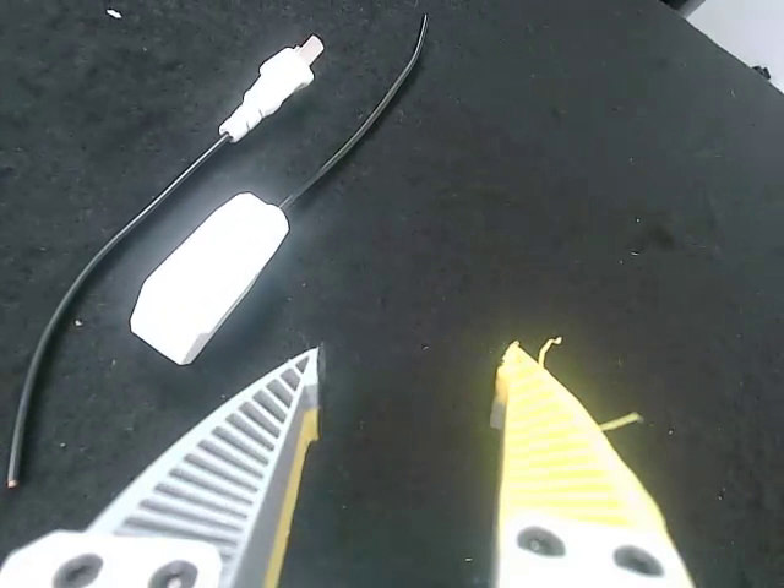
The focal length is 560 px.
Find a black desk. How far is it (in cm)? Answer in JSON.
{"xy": [550, 184], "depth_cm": 26.5}
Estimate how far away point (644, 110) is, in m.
0.323
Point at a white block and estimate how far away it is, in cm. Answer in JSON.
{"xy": [207, 279], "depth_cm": 15.2}
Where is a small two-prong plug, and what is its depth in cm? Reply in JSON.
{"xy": [270, 88], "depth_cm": 20.3}
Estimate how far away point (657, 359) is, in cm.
25.2
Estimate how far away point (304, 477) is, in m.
0.172
